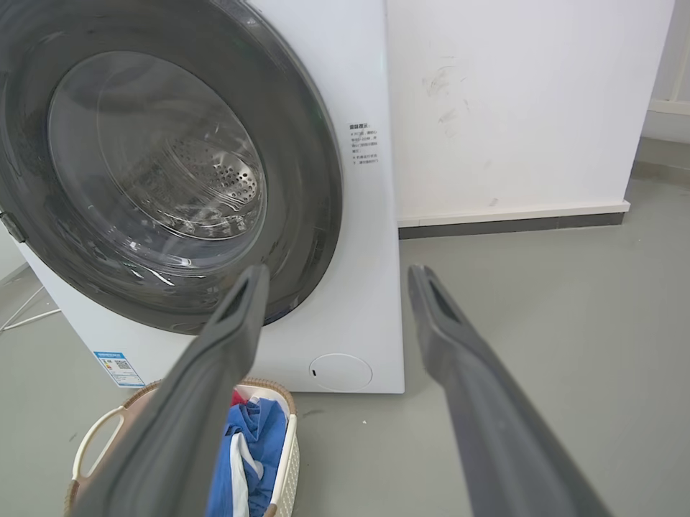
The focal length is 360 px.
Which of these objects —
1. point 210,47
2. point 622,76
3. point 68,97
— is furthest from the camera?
point 622,76

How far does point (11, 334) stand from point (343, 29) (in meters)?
1.290

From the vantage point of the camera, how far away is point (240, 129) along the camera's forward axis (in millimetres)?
430

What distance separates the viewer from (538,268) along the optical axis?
3.137ft

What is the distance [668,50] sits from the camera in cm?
116.5

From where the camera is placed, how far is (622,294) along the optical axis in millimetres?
846

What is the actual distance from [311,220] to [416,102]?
0.662m

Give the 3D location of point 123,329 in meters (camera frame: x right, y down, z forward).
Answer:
(-0.407, 0.131, 0.634)

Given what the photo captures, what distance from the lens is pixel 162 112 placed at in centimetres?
43.4

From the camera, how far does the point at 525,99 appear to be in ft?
2.978

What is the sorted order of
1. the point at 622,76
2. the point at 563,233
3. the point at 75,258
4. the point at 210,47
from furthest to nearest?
the point at 563,233 > the point at 622,76 > the point at 75,258 > the point at 210,47

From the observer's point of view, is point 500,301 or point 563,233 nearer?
point 500,301

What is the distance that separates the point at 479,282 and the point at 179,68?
82.0 cm

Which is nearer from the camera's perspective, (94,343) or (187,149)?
(187,149)

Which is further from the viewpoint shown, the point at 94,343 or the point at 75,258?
the point at 94,343

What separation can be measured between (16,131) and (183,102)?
0.221 m

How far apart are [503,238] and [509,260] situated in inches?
4.61

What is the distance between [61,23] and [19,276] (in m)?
1.264

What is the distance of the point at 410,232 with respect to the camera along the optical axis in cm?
113.7

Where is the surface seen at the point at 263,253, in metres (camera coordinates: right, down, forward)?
(-0.113, -0.007, 0.484)

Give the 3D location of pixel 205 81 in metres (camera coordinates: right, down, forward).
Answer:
(-0.147, -0.187, 0.365)

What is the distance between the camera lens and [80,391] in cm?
80.1

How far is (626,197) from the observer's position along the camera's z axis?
1.199m
